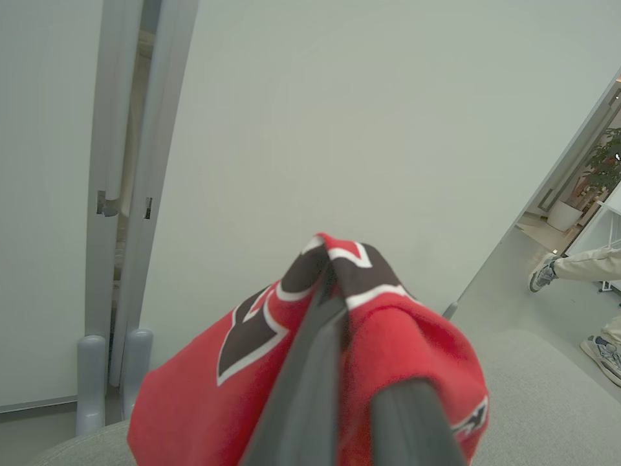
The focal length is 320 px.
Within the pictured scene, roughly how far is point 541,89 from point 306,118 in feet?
1.98

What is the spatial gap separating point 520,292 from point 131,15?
2.51 metres

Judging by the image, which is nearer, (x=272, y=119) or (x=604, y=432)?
(x=272, y=119)

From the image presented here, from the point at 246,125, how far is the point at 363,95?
20.3cm

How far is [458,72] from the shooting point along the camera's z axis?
57.5 centimetres

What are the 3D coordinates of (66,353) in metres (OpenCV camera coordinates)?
(-0.428, 0.212, 0.590)

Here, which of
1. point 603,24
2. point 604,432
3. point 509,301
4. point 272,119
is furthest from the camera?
point 509,301

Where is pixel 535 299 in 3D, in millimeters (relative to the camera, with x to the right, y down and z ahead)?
(1582, 474, 2084)

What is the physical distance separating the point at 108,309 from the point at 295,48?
52.6cm

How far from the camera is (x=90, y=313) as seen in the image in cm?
56.5

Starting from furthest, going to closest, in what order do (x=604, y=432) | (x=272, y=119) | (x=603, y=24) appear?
(x=603, y=24) → (x=604, y=432) → (x=272, y=119)

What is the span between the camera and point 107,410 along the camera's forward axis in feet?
2.11

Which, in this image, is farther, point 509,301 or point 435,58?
point 509,301

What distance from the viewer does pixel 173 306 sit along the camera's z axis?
62.9 cm

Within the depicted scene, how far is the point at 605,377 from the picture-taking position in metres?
1.60

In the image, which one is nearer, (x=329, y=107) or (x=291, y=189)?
(x=329, y=107)

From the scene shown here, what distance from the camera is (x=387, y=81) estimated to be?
531 mm

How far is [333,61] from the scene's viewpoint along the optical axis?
0.48m

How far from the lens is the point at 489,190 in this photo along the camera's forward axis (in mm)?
844

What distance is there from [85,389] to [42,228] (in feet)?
1.12

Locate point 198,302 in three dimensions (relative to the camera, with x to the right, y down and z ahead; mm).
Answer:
(-219, 137, 649)

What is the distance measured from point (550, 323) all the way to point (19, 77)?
98.25 inches

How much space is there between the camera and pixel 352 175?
0.62 meters
